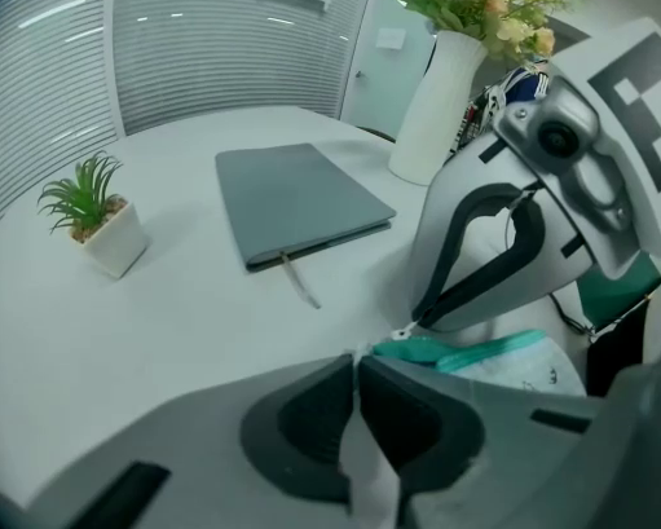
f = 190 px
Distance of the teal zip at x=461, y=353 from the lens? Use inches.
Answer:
I'd say 3.6 inches.
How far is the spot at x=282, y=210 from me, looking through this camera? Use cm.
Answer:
17.0 centimeters.
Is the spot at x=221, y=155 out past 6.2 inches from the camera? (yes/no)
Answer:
Yes.
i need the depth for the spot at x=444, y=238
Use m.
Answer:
It's roughly 0.088 meters from the lens.
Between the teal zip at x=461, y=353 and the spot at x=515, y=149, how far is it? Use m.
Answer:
Estimated: 0.113 meters.
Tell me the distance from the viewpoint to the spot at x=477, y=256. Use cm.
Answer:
Close to 18.8 centimeters.
